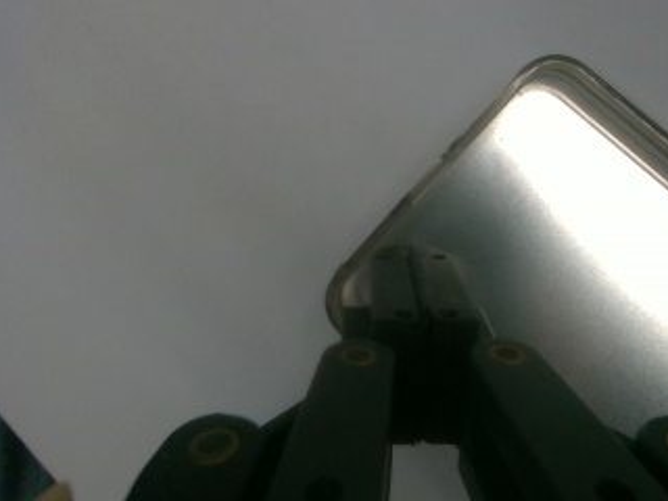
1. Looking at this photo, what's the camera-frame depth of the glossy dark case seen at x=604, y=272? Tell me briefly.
4.0 inches, roughly.
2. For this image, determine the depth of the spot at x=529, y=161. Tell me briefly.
Somewhere near 4.1 inches.
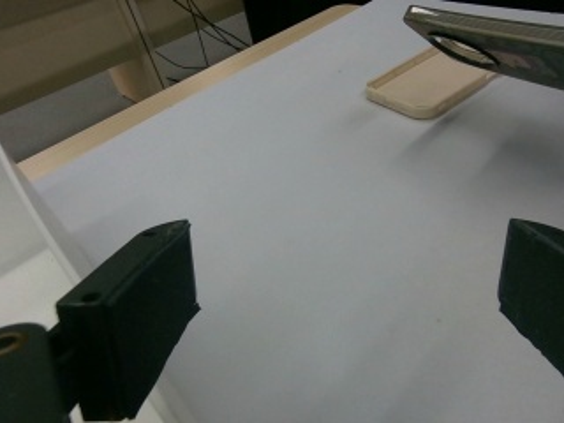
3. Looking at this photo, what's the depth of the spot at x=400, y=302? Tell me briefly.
8.2 inches, roughly.
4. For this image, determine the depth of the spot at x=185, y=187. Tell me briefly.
Somewhere near 12.7 inches.
